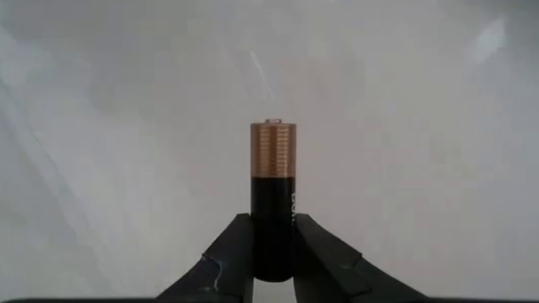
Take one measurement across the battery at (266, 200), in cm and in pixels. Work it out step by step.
Real span ≈ 1.3 cm
Endpoints: (251, 200), (294, 200)
Span in pixels = 294 - 251 = 43 px
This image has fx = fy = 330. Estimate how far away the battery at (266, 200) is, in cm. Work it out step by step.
Distance = focal length × real span / span in pixels = 330 × 1.3 / 43 = 10.0 cm
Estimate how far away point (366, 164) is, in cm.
16.8
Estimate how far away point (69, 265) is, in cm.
15.5
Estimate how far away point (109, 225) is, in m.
0.160
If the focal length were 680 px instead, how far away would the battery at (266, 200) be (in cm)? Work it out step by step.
Distance = focal length × real span / span in pixels = 680 × 1.3 / 43 = 20.6 cm
